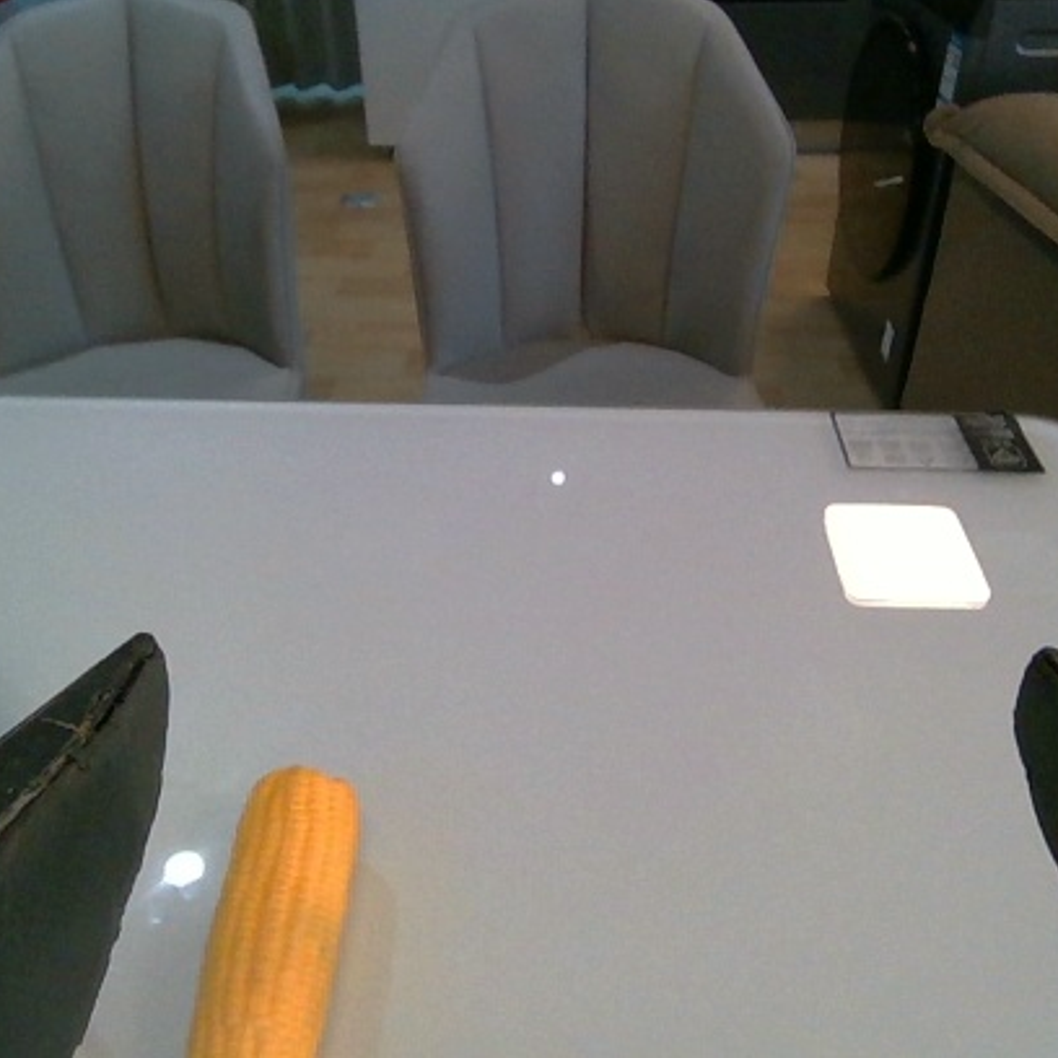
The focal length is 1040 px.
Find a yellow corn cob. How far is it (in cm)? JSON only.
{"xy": [273, 947], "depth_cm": 37.8}
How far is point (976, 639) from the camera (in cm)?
60.0
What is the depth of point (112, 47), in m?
1.226
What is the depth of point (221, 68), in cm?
118.6
